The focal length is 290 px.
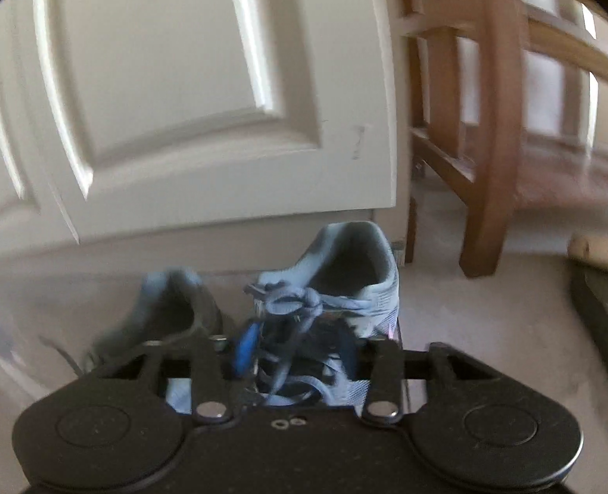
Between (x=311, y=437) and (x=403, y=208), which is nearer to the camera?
(x=311, y=437)

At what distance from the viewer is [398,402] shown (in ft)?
0.193

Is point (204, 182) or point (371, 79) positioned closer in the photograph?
point (371, 79)

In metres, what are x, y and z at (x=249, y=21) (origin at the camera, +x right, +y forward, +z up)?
(-0.037, 0.151, 0.158)

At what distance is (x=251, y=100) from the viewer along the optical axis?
0.188 m

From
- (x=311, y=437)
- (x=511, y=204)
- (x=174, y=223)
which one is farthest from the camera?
(x=174, y=223)

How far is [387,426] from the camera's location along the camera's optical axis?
0.168ft

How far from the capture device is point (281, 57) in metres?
0.168

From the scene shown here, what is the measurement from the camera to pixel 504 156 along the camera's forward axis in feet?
0.595

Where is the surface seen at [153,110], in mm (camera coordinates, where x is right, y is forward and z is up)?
(-122, 191, 112)

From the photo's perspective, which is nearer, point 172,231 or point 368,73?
point 368,73

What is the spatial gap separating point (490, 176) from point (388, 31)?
138mm

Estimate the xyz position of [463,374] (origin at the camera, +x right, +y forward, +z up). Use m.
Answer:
(0.048, 0.070, -0.038)

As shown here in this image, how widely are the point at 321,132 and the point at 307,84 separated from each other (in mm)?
39

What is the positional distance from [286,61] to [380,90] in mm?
70

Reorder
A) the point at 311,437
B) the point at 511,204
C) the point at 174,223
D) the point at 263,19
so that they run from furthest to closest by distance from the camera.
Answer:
1. the point at 174,223
2. the point at 511,204
3. the point at 263,19
4. the point at 311,437

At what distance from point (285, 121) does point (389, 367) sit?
18.1 centimetres

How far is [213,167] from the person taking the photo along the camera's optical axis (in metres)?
0.227

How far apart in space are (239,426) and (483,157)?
9.82 inches

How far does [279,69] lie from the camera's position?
174 mm

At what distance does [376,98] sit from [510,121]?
0.110 meters

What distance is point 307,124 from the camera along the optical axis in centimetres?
19.9

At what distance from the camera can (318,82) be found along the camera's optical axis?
7.01 inches
